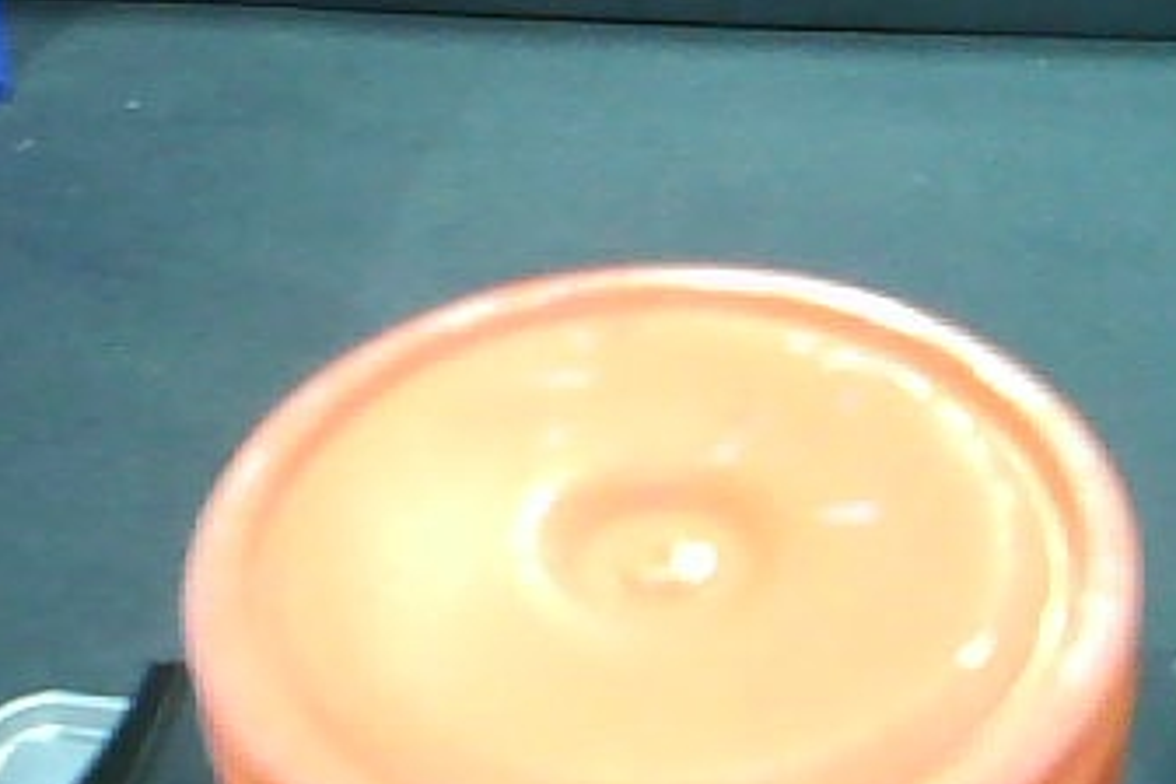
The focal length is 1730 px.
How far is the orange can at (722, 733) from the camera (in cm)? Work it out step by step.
True span ≈ 4.4 cm
Edges: (204, 733), (1128, 733)
Span in pixels = 1128 − 204 = 924 px
Depth = focal length × true span ÷ span in pixels = 1730 × 4.4 ÷ 924 = 8.2 cm
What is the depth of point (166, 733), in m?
0.10
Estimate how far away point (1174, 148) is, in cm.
87.9
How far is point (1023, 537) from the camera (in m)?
0.09
